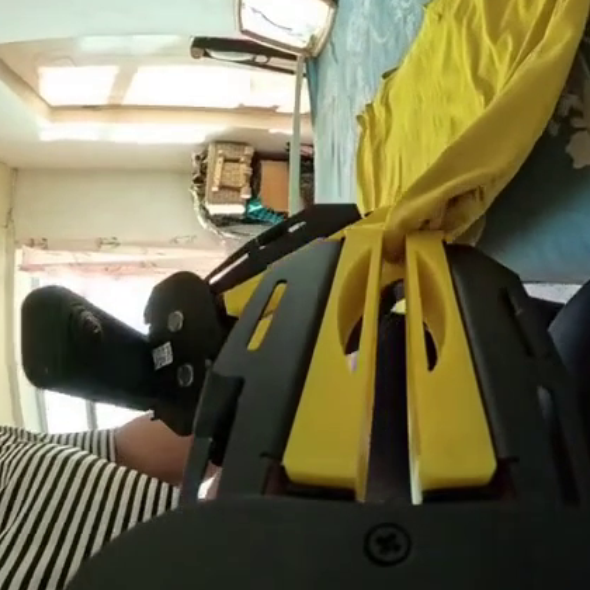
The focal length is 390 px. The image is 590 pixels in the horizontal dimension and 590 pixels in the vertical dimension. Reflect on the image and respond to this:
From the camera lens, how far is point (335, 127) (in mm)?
1331

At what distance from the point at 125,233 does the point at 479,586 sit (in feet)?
14.644

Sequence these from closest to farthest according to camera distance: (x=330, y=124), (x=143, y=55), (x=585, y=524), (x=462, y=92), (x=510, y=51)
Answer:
(x=585, y=524), (x=510, y=51), (x=462, y=92), (x=330, y=124), (x=143, y=55)

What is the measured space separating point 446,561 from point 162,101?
3268mm

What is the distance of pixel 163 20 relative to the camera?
1.625m

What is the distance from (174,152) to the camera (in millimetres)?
3583

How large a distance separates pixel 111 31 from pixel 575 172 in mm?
2264

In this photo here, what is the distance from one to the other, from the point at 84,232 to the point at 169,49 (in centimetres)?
263.1

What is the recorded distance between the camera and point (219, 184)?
10.574ft

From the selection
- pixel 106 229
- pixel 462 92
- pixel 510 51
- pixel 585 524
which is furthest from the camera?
pixel 106 229

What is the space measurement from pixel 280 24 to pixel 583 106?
165.0 cm

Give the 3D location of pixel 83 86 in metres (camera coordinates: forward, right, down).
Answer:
(2.475, -1.626, -1.418)

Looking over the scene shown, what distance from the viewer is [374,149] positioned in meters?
0.815

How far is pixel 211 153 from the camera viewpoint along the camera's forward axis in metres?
3.231

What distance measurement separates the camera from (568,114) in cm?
24.8

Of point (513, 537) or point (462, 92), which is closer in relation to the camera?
point (513, 537)

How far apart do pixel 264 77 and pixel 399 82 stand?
1993 mm

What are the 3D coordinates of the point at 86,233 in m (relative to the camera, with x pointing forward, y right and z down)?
(4.035, -2.282, -0.582)

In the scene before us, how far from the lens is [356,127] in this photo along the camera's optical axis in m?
1.065

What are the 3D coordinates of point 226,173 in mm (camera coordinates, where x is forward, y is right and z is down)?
(3225, -597, -991)

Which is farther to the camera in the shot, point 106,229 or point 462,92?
point 106,229

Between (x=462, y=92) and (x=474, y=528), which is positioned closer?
(x=474, y=528)

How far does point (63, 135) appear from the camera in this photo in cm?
313.1
